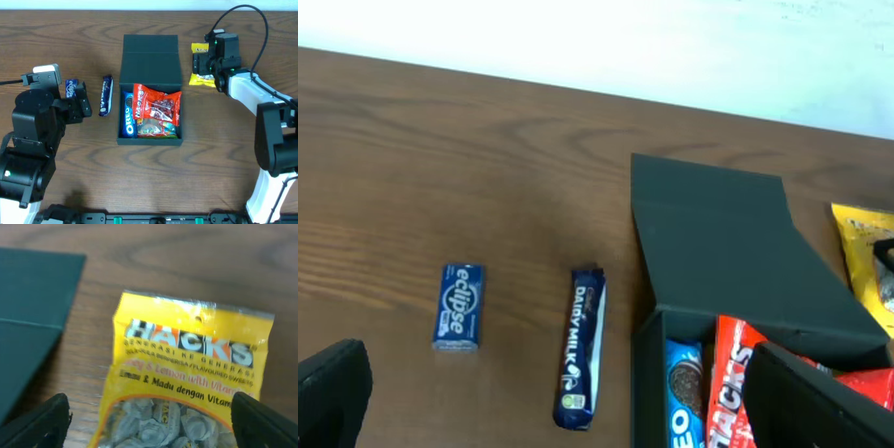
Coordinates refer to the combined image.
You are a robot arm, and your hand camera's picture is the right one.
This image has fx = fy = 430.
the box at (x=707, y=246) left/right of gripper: right
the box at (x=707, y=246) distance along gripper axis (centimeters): 31
